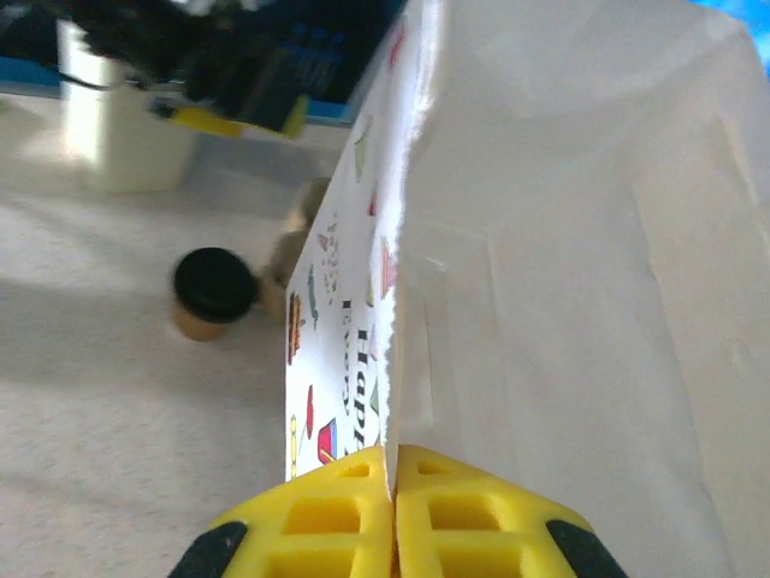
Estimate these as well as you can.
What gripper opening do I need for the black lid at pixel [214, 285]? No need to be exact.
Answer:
Roughly 9 centimetres.
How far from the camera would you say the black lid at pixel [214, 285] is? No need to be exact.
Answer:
49 centimetres from the camera.
